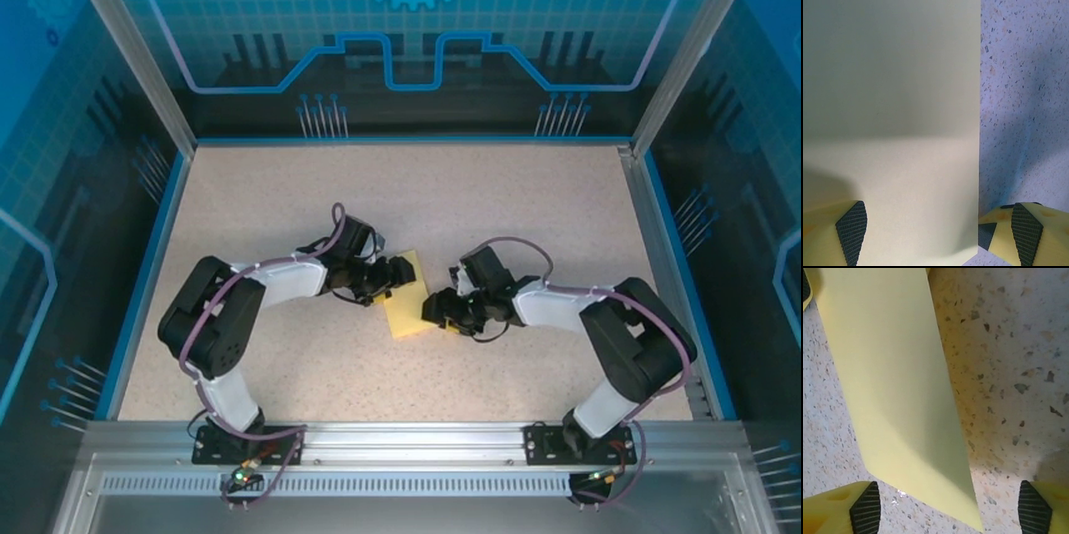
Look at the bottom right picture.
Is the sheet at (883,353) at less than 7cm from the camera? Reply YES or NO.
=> NO
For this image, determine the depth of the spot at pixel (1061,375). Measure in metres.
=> 0.08m or so.
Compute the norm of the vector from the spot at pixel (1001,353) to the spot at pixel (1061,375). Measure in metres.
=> Roughly 0.02m in a straight line.
